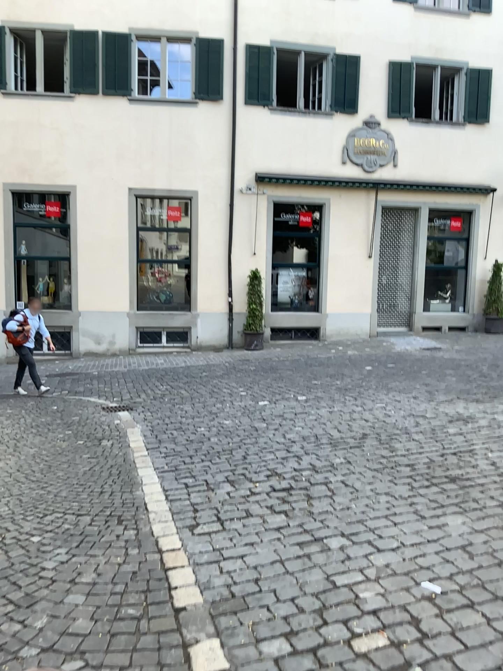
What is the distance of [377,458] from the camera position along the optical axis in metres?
4.67

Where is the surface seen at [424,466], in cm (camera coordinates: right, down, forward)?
(136, 105, 442)

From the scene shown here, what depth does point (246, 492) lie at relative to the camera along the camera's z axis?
4.02 metres

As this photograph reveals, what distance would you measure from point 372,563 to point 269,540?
2.04 feet

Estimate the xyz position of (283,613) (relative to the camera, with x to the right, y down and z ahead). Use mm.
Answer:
(134, 1230, 2455)

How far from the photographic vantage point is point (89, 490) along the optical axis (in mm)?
4145

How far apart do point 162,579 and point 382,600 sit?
1065 mm

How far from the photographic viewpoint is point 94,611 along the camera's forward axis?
98.3 inches

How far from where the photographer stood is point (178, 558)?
3.01 meters

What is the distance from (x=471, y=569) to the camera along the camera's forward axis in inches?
109

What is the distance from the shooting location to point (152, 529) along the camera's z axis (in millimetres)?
3408

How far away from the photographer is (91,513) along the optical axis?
369 centimetres

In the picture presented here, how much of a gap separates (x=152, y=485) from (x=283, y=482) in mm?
998

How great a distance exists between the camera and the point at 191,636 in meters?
2.30

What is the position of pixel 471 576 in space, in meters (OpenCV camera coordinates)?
(1.05, 1.17, 2.69)
